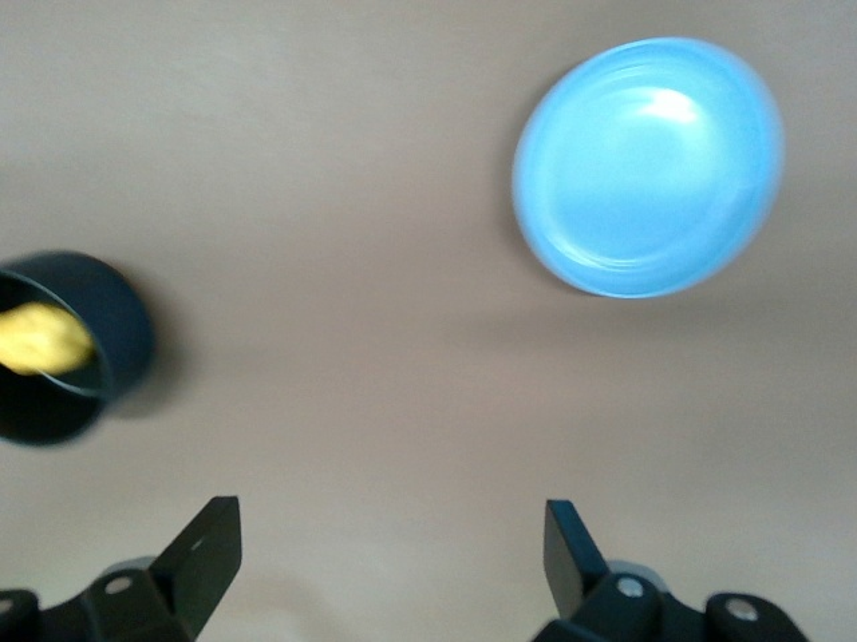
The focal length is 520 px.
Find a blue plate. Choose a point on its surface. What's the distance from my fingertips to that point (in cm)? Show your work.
Where the fingertips would meet: at (397, 511), depth ≈ 16.4 cm
Blue plate: at (650, 154), depth ≈ 42.2 cm
Forward = object depth - fingertip depth = 42.2 - 16.4 = 25.8 cm
Right of the fingertips ≈ 19.0 cm
Down from the fingertips ≈ -19.8 cm
Straight-line distance = sqrt(forward^2 + right^2 + down^2) = sqrt(25.8^2 + 19.0^2 + (-19.8)^2) = 37.7 cm
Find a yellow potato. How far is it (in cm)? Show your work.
Position in the image: (43, 340)
Edges: (46, 304), (46, 372)
Apparent span = 372 - 304 = 68 px
Real span ≈ 6.5 cm
Distance from the camera = focal length * real span / apparent span = 520 * 6.5 / 68 = 49.7 cm
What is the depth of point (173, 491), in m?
0.582
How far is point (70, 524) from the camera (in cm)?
61.0
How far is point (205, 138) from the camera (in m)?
0.448
